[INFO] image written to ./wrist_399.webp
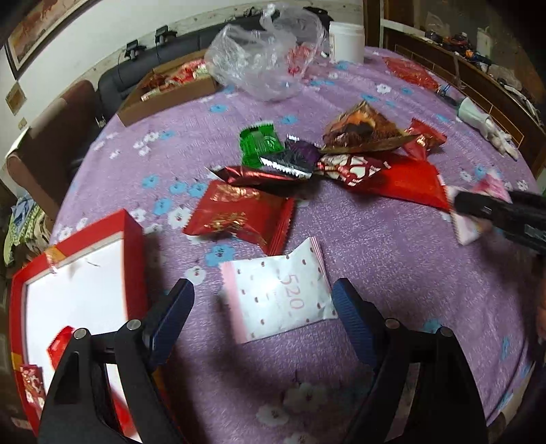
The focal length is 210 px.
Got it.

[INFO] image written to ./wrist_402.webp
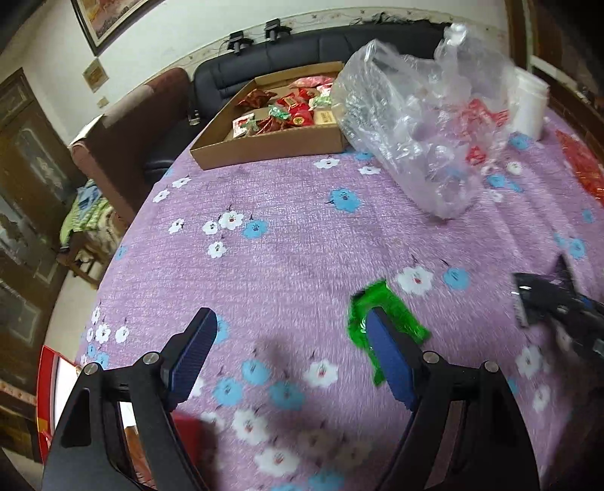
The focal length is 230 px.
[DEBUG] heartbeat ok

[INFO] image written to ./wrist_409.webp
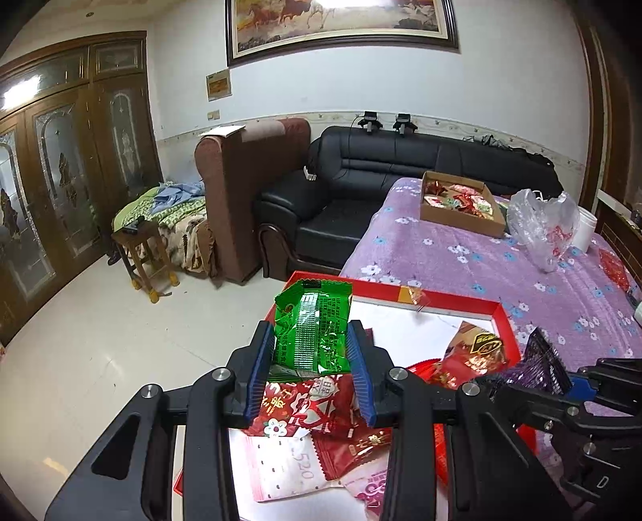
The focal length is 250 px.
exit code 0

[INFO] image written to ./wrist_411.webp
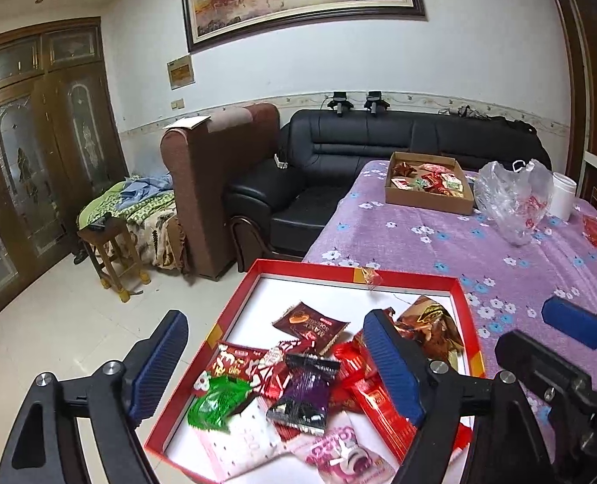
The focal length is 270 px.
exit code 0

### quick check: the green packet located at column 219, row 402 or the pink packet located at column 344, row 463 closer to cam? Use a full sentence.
Of the green packet located at column 219, row 402 and the pink packet located at column 344, row 463, the lower depth value goes to the pink packet.

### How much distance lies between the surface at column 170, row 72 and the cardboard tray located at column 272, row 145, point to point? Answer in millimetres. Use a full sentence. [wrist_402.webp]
The direct distance between the surface at column 170, row 72 and the cardboard tray located at column 272, row 145 works out to 1591 millimeters.

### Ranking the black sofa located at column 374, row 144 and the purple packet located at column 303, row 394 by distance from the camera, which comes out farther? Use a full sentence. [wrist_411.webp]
Checking the black sofa located at column 374, row 144 against the purple packet located at column 303, row 394, the farther from the camera turns out to be the black sofa.

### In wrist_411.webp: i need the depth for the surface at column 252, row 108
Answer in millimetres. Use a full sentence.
The surface at column 252, row 108 has a depth from the camera of 1566 millimeters.

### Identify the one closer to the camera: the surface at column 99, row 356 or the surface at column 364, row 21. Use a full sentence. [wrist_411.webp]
When the surface at column 99, row 356 and the surface at column 364, row 21 are compared by distance to the camera, the closer is the surface at column 99, row 356.

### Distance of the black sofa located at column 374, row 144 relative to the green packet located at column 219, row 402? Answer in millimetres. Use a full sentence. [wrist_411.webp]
The distance separating the green packet located at column 219, row 402 and the black sofa located at column 374, row 144 is roughly 1586 millimeters.

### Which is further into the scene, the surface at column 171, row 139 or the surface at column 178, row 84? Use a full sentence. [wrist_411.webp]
Depth comparison of the surface at column 171, row 139 and the surface at column 178, row 84: the farther is the surface at column 178, row 84.

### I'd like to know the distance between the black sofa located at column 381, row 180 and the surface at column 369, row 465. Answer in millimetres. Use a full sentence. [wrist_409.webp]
The vector from the black sofa located at column 381, row 180 to the surface at column 369, row 465 has a length of 1512 millimeters.

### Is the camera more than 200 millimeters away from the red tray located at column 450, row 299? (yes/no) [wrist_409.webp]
Yes

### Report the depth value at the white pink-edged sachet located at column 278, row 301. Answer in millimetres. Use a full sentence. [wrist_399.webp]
The range from the camera to the white pink-edged sachet located at column 278, row 301 is 115 millimeters.

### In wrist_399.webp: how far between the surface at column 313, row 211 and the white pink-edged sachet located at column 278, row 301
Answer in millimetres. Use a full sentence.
The surface at column 313, row 211 and the white pink-edged sachet located at column 278, row 301 are 76 millimeters apart.

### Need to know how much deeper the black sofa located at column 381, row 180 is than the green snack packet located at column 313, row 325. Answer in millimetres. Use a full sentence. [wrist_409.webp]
Seen from the camera, the black sofa located at column 381, row 180 lies further off than the green snack packet located at column 313, row 325 by about 1317 millimeters.

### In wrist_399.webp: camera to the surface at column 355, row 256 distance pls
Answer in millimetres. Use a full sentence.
The distance from the camera to the surface at column 355, row 256 is 137 millimeters.

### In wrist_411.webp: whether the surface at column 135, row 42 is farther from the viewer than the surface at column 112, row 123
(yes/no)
No

